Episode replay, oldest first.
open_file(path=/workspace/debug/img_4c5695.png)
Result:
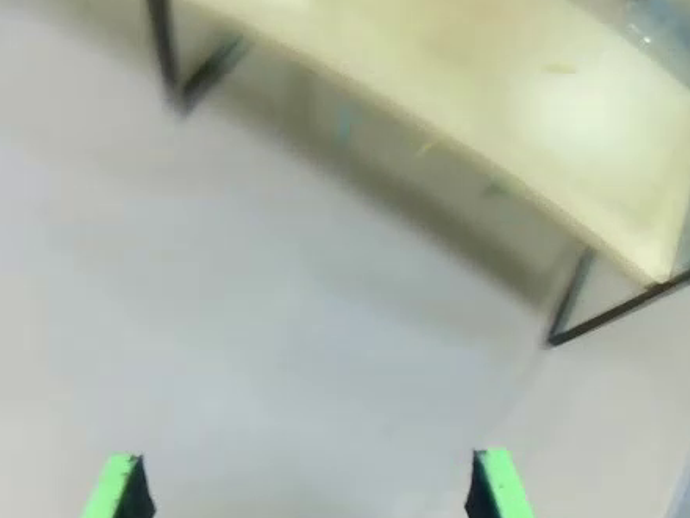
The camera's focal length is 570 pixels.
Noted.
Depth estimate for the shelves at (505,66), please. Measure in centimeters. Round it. Looks like 38 cm.
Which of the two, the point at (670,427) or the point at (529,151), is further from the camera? The point at (670,427), I'd say.
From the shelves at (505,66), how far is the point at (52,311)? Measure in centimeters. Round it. ~41 cm
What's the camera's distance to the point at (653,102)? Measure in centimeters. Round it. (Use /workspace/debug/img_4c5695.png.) The depth is 40 cm.
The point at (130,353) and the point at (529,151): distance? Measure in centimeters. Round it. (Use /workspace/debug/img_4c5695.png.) Looks like 34 cm.
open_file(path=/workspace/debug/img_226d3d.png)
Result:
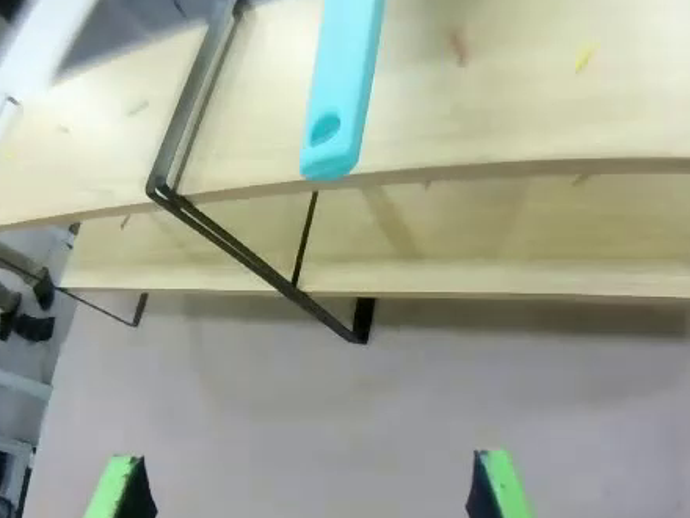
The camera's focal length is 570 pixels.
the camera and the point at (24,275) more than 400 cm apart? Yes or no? no
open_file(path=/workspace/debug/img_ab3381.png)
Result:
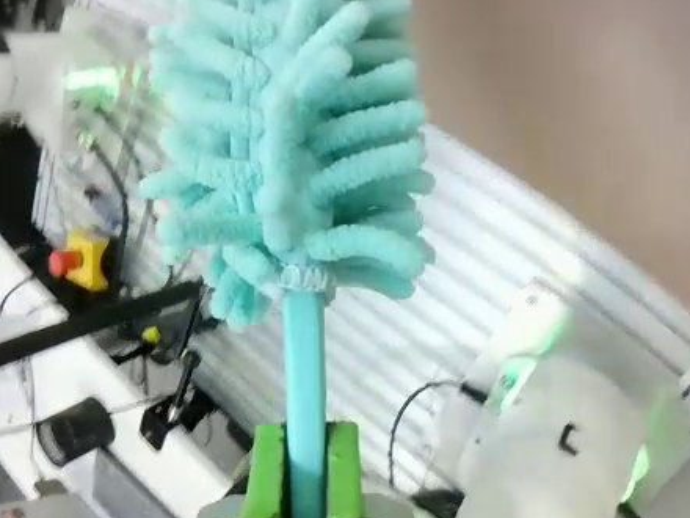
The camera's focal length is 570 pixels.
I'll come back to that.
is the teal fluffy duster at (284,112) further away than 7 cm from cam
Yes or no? yes
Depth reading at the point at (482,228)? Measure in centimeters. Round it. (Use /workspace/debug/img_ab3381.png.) Looks like 54 cm.
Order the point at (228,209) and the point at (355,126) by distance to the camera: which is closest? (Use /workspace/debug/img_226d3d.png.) The point at (355,126) is closest.
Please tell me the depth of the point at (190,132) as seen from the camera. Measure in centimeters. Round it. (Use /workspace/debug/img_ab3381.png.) Estimated at 14 cm.
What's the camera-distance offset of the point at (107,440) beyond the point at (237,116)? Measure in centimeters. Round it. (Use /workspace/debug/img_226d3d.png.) It's 39 cm farther away.
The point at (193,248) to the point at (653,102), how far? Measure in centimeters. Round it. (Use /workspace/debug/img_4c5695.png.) Around 40 cm.
